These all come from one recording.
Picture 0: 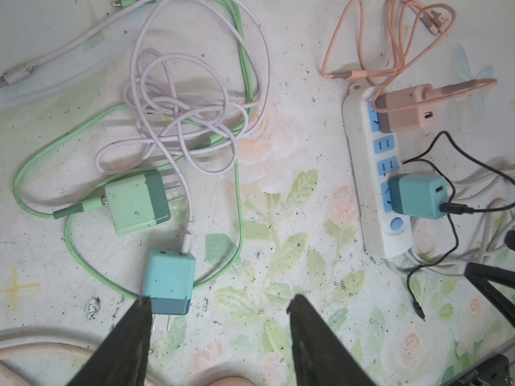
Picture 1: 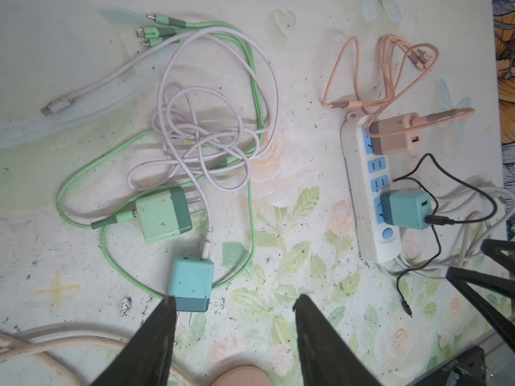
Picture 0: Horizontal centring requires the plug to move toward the left.
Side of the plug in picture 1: right.
